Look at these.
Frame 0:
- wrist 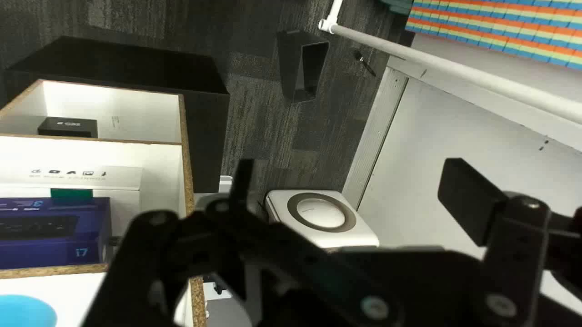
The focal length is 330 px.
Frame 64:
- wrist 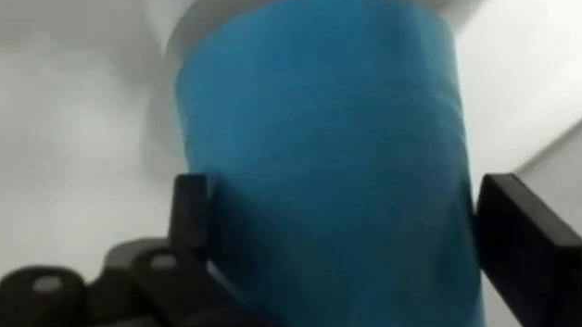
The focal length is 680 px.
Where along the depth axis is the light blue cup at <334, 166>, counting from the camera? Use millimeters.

148 millimeters

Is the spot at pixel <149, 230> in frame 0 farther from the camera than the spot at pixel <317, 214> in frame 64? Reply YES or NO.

NO

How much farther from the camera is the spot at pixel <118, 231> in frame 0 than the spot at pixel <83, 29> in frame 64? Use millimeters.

388 millimeters

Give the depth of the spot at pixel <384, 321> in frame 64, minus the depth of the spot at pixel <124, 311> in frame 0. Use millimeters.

66 millimeters

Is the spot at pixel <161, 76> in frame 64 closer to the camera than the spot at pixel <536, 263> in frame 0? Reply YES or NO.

NO

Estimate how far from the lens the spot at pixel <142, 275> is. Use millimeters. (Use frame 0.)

83 millimeters

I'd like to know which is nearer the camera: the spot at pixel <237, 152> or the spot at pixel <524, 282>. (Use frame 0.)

The spot at pixel <524, 282>

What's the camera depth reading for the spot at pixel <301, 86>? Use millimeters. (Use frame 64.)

154 millimeters

